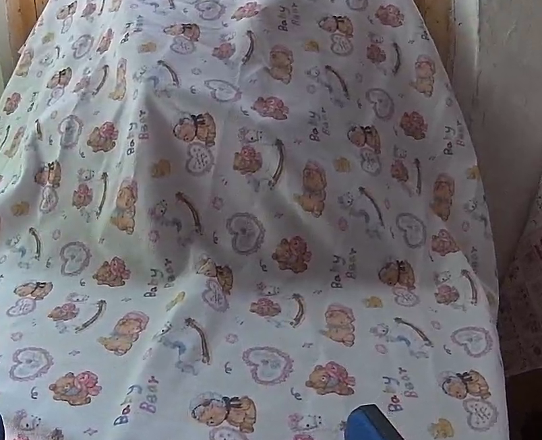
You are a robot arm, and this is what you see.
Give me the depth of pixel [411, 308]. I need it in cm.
33.2 cm
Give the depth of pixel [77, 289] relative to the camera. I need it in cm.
32.1 cm
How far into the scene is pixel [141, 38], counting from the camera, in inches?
14.7 in
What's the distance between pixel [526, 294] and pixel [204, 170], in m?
0.448 m
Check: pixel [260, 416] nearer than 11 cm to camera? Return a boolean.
false
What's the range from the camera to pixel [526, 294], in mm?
481 mm
